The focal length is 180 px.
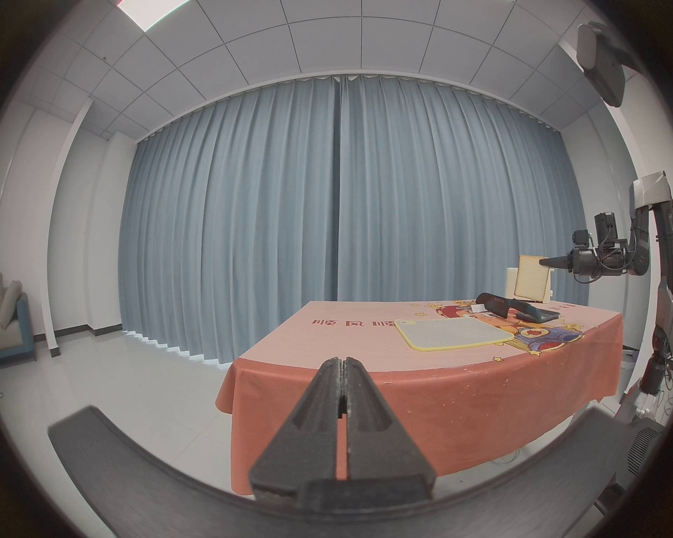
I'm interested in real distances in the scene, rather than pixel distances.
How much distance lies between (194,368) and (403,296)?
6.332 ft

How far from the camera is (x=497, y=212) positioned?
119.6 cm

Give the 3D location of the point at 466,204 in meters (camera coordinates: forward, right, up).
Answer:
(1.209, 1.022, 0.501)

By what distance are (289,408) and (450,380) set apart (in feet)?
0.776

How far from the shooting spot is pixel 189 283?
1.411m

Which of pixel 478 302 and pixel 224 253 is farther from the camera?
pixel 224 253

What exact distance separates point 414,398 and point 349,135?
166.1cm

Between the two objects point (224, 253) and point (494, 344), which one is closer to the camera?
point (494, 344)

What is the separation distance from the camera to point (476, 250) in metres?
1.232

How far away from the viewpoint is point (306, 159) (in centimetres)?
129.4

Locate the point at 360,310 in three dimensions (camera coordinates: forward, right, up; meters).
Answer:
(0.641, 0.086, -0.151)

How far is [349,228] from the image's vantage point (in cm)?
128.4

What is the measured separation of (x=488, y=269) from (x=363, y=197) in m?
1.158

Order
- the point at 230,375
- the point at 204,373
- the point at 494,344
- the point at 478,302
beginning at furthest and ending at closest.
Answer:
the point at 204,373, the point at 478,302, the point at 494,344, the point at 230,375

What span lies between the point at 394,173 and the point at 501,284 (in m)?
1.278

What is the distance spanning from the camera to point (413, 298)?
126.5 centimetres

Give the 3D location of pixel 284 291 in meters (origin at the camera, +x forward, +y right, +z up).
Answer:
(1.343, -0.393, -0.179)

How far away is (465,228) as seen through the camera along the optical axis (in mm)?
1225

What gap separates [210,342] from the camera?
1419mm

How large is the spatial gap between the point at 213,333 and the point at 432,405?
1.796 metres

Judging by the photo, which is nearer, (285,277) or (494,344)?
(494,344)

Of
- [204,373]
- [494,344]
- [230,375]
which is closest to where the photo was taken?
[230,375]

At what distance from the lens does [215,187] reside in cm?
138.8
